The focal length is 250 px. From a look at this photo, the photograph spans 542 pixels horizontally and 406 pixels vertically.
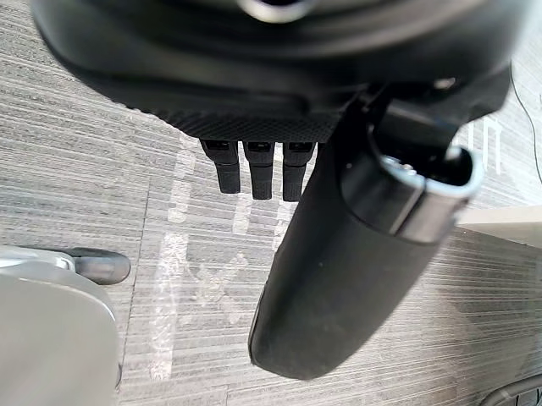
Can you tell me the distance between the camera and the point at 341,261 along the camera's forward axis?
60 mm

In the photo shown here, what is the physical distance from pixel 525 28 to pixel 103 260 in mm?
614

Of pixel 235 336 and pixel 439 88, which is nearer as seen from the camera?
pixel 439 88

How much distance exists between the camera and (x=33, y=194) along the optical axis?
1.477ft

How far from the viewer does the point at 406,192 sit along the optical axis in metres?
0.049

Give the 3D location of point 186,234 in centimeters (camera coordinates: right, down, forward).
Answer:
(-22.8, 4.6, 59.7)

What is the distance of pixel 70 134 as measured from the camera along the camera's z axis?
0.478 meters

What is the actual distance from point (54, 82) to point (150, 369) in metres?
0.612

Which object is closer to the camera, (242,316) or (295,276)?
(295,276)

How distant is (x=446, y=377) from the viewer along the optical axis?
1.009 metres

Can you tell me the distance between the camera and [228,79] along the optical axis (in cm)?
4.6

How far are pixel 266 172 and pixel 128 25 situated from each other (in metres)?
0.124

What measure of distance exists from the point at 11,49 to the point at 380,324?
71.6 centimetres

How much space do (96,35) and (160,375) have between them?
0.692 meters

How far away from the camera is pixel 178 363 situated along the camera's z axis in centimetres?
57.9

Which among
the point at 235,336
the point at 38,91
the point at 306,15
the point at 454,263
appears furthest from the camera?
the point at 454,263

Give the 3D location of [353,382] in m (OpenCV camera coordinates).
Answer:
(0.226, 0.535, 0.802)

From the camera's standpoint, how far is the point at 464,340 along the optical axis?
1.075m

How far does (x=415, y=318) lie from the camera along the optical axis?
0.953 m

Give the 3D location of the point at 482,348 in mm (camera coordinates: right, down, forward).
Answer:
(907, 605, 1134)

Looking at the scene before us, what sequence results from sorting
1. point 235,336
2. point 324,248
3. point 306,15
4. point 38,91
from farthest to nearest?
point 235,336, point 38,91, point 324,248, point 306,15

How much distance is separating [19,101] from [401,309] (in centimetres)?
117.1

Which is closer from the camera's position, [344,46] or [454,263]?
[344,46]
